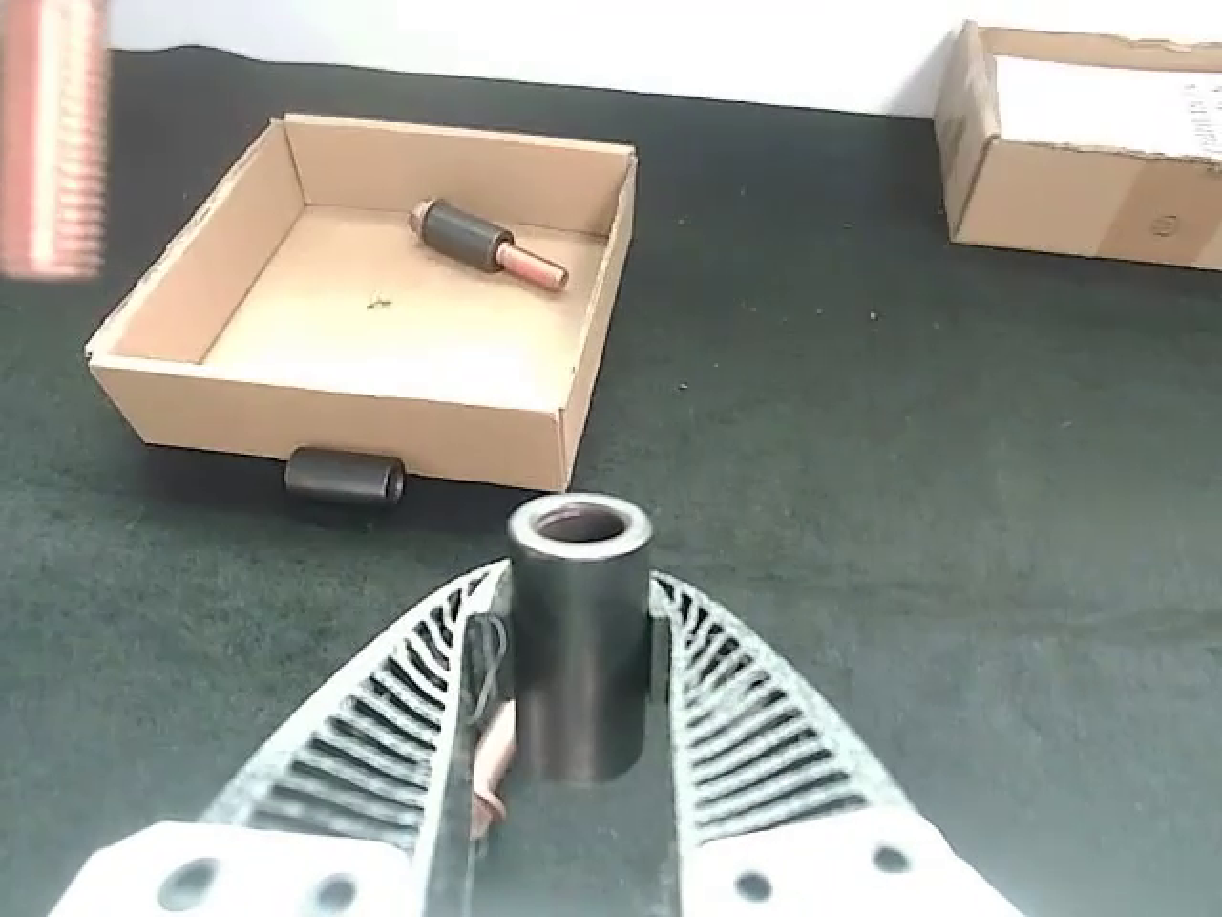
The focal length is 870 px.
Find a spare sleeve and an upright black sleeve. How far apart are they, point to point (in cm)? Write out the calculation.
Spare sleeve: pixel (342, 472), depth ≈ 28.9 cm
Upright black sleeve: pixel (579, 669), depth ≈ 11.5 cm
Difference across the image ≈ 8.6 cm
Depth difference = 28.9 - 11.5 = 17.4 cm
Total distance = sqrt(difference across the image^2 + depth difference^2) = sqrt(8.6^2 + 17.4^2) = 19.4 cm
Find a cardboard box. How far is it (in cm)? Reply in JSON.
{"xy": [335, 415], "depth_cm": 28.4}
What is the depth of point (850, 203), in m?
0.415
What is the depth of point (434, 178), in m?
0.379
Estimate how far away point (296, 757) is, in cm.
8.7
